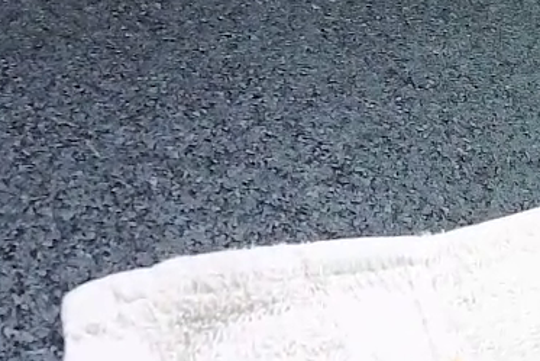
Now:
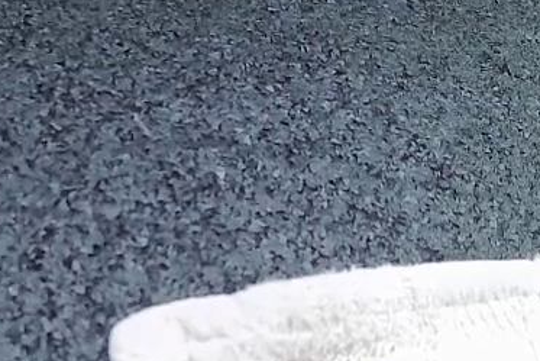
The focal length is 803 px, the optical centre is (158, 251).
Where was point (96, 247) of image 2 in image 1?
[55, 241]
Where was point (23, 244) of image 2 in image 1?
[0, 241]
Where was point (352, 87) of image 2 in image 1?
[267, 107]
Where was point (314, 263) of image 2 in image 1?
[227, 246]
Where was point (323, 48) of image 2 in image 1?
[244, 78]
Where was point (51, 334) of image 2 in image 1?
[20, 306]
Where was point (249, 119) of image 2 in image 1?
[178, 139]
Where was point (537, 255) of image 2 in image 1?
[426, 232]
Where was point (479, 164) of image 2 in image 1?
[378, 162]
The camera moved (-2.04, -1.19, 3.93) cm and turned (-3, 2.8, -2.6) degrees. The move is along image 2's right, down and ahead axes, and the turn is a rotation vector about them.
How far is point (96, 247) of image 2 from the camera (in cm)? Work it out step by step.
In image 1: (55, 241)
Lens distortion: small
Corrected for the turn = (55, 241) rotated by (3, -2.8, 2.6) degrees = (16, 193)
Shift in x = 16 - 96 = -80 px
Pixels from centre = 16 - 158 = -142 px
Depth = (focal length × move right - pixels from centre × move ahead) / shift = (803 × (-2.04) - (-142) × 3.93) / (-80) = (-1638.12 - (-558.06)) / (-80) = -1080.06 / (-80) = 13.5 cm
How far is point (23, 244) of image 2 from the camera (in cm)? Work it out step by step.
In image 1: (0, 241)
Lens distortion: small
Corrected for the turn = (0, 241) rotated by (3, -2.8, 2.6) degrees = (-40, 190)
Shift in x = -40 - 23 = -63 px
Pixels from centre = -40 - 158 = -198 px
Depth = (focal length × move right - pixels from centre × move ahead) / shift = (803 × (-2.04) - (-198) × 3.93) / (-63) = (-1638.12 - (-778.14)) / (-63) = -859.98 / (-63) = 13.7 cm
